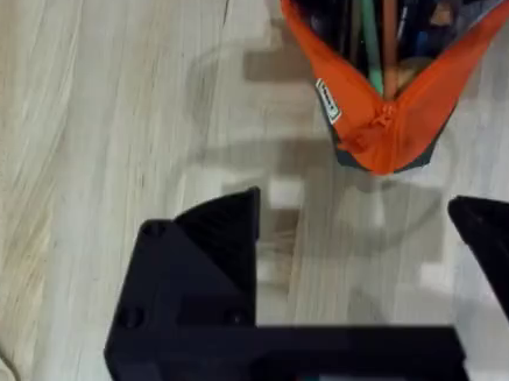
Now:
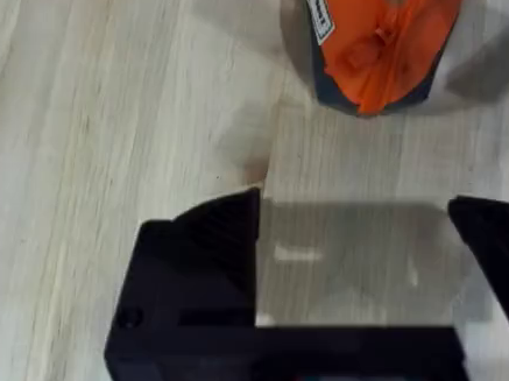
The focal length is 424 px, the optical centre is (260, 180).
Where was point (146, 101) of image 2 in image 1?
[192, 161]
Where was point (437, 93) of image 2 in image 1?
[438, 155]
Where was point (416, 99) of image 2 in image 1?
[420, 163]
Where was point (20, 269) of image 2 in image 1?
[96, 302]
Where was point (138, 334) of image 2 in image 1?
on the gripper
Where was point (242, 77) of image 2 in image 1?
[274, 140]
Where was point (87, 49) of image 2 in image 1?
[138, 113]
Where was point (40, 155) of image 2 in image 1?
[104, 207]
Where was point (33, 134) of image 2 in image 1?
[96, 189]
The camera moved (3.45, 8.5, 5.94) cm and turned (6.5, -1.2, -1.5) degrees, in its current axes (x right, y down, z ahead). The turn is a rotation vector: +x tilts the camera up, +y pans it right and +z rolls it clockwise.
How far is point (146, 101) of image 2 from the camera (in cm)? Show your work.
Same point in image 1: (192, 161)
Lens distortion: small
With the camera's turn undone = (192, 161) rotated by (-6.5, 1.2, 1.5) degrees = (201, 207)
Disparity in y = 207 - 101 = 106 px
Pixels from centre = 207 - 180 = 27 px
Depth = (focal length * move down - pixels from centre * move ahead) / disparity = (424 * 8.5 - 27 * 5.94) / 106 = (3604 - 160.38) / 106 = 3443.62 / 106 = 32.5 cm
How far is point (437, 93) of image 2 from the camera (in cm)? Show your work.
Same point in image 1: (438, 155)
Lens distortion: small
With the camera's turn undone = (438, 155) rotated by (-6.5, 1.2, 1.5) degrees = (449, 208)
Disparity in y = 208 - 93 = 115 px
Pixels from centre = 208 - 180 = 28 px
Depth = (focal length * move down - pixels from centre * move ahead) / disparity = (424 * 8.5 - 28 * 5.94) / 115 = (3604 - 166.32) / 115 = 3437.68 / 115 = 29.9 cm
